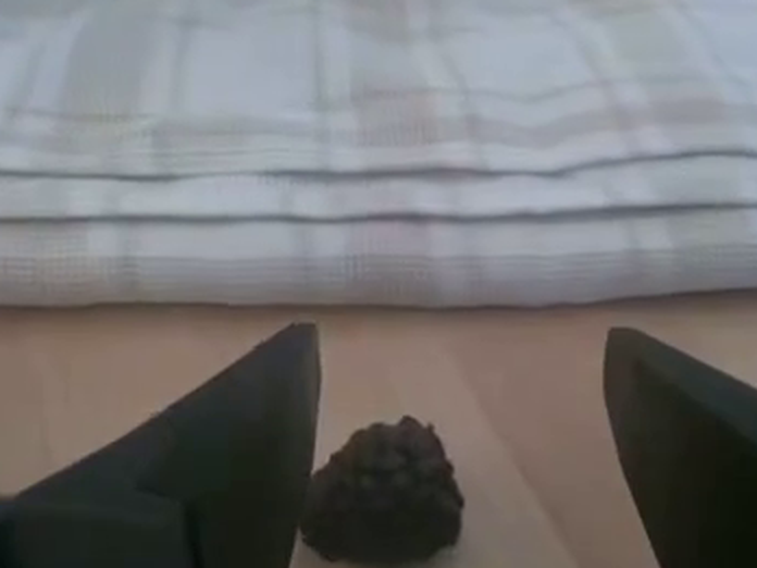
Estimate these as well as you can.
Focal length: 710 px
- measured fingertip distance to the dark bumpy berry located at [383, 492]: 2.3 centimetres.
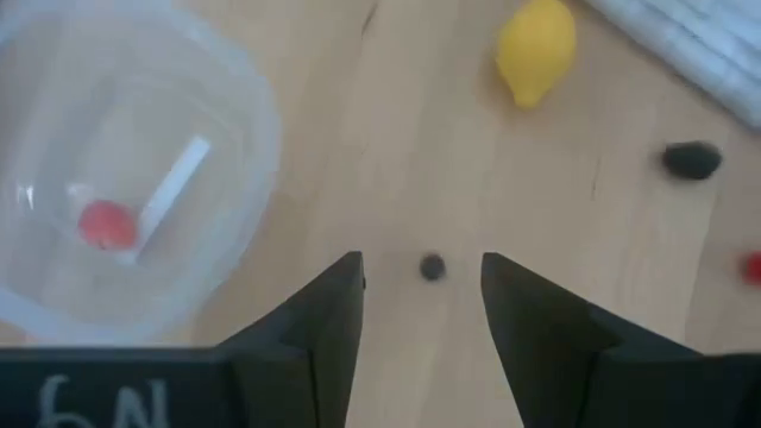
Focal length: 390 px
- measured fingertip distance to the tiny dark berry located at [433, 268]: 12.3 centimetres.
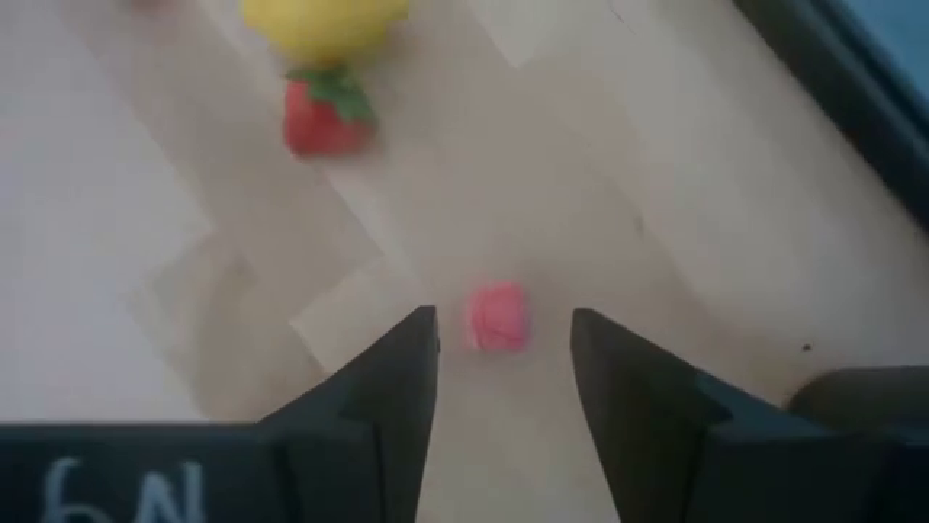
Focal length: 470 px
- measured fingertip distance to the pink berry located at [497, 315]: 8.2 centimetres.
